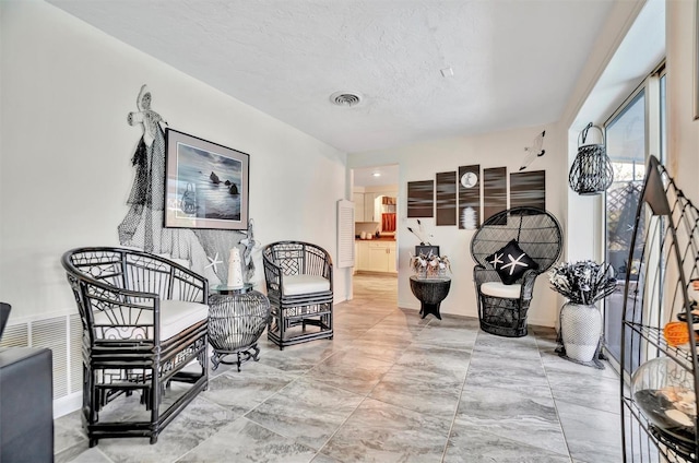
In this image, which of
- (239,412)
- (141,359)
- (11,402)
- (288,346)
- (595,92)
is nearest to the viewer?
(11,402)

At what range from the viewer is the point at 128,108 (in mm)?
2123

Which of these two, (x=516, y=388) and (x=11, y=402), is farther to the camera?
(x=516, y=388)

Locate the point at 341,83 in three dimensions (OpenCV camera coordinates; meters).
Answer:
(-0.07, -1.27, 2.60)

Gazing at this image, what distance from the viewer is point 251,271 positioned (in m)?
3.15

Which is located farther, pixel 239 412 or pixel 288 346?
pixel 288 346

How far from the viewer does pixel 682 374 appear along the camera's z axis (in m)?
0.89

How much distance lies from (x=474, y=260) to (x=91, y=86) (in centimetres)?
392

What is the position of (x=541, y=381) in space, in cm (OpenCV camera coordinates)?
(137, 107, 217)

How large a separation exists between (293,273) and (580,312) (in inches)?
111

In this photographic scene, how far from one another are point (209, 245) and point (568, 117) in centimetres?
360

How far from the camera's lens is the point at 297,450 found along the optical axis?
4.85 feet

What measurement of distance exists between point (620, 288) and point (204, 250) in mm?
3467

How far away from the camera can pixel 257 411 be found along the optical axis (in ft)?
5.95

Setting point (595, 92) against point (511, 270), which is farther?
point (511, 270)

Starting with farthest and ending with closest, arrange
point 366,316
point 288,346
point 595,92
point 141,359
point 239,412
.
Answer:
point 366,316, point 288,346, point 595,92, point 239,412, point 141,359

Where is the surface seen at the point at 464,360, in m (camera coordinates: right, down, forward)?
(0.96, 1.08, 2.54)

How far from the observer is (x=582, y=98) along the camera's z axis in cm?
240

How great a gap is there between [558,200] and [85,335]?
428 cm

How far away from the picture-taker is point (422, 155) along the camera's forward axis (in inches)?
170

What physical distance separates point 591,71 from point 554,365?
224cm

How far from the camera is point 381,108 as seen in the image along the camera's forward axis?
10.3 feet

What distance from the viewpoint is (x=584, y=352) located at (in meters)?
2.47
